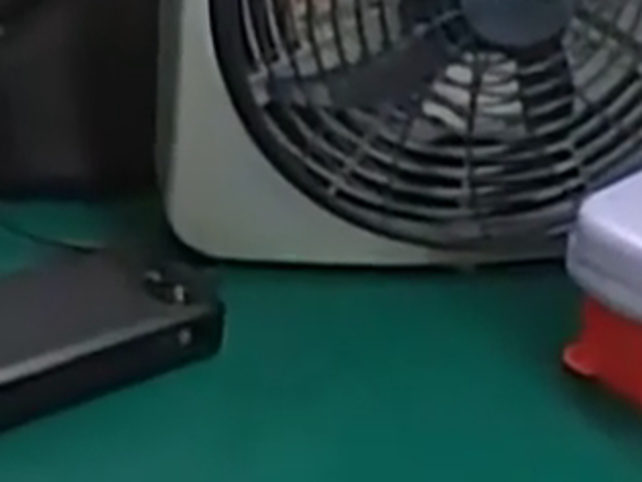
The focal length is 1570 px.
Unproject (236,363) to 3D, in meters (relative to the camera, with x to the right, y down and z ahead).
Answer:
(-0.038, 0.054, 0.709)

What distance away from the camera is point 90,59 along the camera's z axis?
2.738 feet

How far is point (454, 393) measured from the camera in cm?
70.9

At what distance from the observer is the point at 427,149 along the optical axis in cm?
76.5

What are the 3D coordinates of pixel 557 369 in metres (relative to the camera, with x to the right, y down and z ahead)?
(0.107, 0.057, 0.719)

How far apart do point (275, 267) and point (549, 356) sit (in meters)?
0.139

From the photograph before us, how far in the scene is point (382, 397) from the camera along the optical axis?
703 mm

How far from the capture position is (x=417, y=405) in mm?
702

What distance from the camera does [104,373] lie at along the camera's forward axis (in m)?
0.668

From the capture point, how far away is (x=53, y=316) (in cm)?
67.4

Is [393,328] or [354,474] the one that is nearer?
[354,474]

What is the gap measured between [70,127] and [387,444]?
26.7 cm

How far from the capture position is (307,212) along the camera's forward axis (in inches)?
30.42

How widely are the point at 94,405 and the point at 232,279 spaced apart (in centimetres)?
12.0

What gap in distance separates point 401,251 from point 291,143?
0.078 m

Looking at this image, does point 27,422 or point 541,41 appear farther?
point 541,41

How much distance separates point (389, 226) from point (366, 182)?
0.026 meters

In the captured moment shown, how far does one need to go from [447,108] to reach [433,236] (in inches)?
2.69

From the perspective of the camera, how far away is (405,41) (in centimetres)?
72.8

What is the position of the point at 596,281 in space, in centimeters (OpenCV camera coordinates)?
(11.2, 1.6, 64.8)
